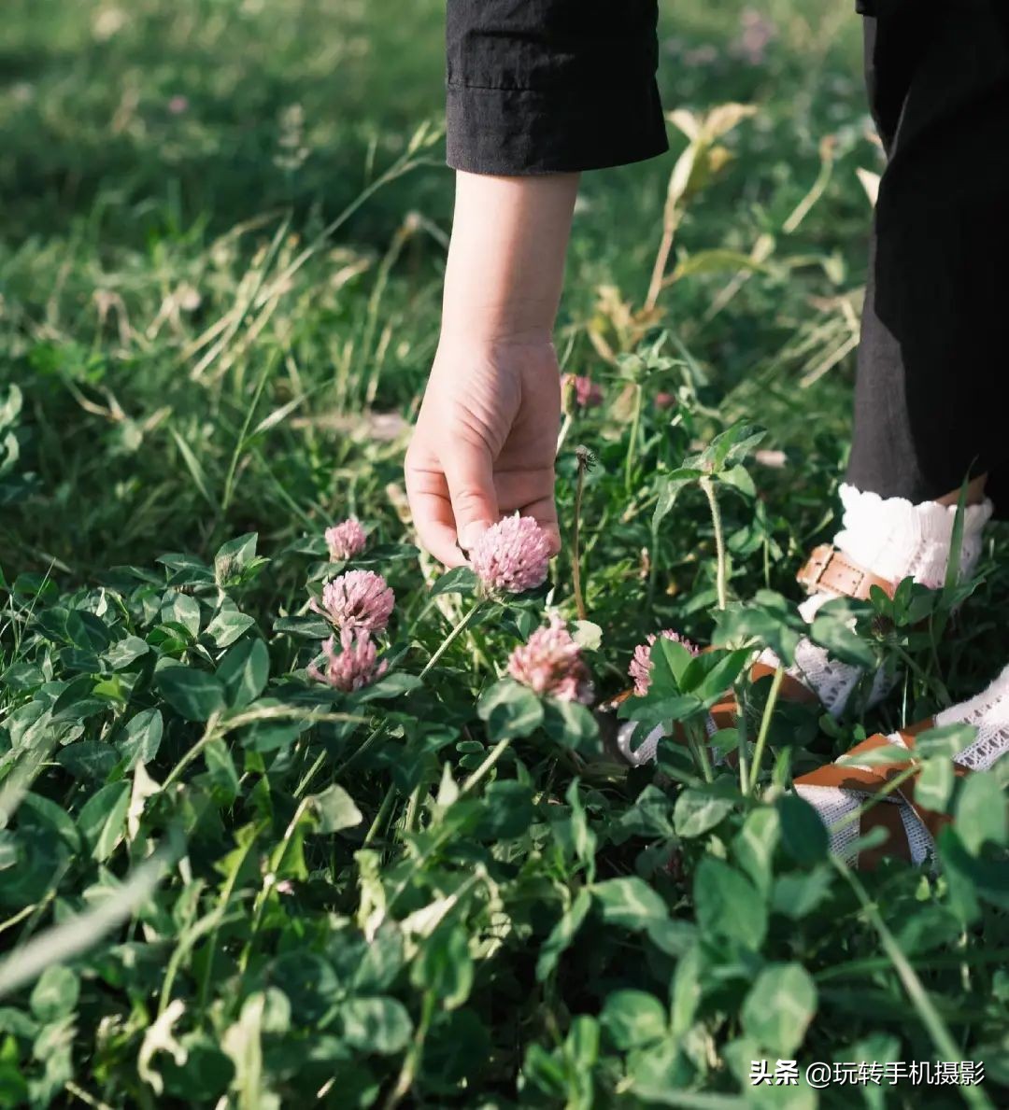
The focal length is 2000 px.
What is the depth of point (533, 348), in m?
0.833
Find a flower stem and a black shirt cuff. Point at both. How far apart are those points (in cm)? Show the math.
Flower stem: pixel (575, 536), depth ≈ 82.9 cm
Black shirt cuff: pixel (552, 129), depth ≈ 79.7 cm
Gap across the image ≈ 16.2 cm
Depth gap = 82.9 − 79.7 = 3.2 cm
Total distance = √(gap across the image² + depth gap²) = √(16.2² + 3.2²) = 16.5 cm
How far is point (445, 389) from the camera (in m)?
0.819
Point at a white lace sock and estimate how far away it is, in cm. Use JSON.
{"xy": [884, 555], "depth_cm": 88.4}
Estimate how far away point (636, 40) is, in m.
0.811
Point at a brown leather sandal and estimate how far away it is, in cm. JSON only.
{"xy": [792, 691], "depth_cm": 86.2}
